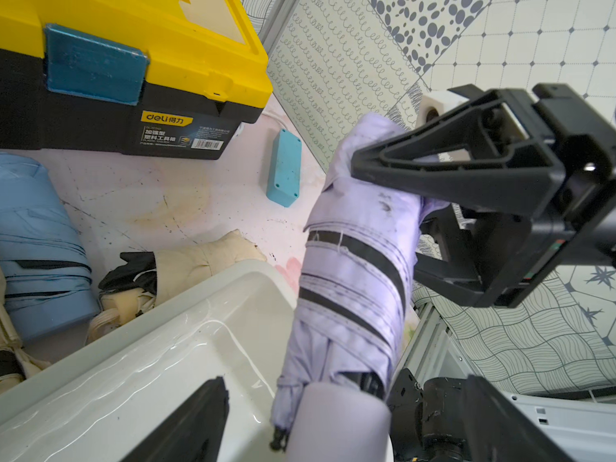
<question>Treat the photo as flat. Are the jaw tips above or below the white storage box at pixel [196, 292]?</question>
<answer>The jaw tips appear below the white storage box at pixel [196, 292] in the photo.</answer>
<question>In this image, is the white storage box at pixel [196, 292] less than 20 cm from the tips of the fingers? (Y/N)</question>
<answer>Y</answer>
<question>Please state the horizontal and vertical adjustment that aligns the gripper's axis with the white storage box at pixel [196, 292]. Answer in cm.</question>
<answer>Aligning the claw with the white storage box at pixel [196, 292] in the end effector's frame takes 10.6 cm to the left and 3.4 cm down.</answer>
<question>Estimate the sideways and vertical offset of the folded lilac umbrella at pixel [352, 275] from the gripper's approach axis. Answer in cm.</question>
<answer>Shift 0.3 cm to the right and 2.8 cm up.</answer>
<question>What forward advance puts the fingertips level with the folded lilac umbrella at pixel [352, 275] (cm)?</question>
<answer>2.7 cm along the approach axis.</answer>
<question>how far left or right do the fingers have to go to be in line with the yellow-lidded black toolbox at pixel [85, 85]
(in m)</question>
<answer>It comes to 0.232 m to the left.</answer>
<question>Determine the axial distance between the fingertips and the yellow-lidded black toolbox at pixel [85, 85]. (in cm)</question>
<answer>Roughly 21.5 cm ahead of the tips.</answer>
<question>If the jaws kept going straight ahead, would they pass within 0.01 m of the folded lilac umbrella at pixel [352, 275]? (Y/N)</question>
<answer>N</answer>
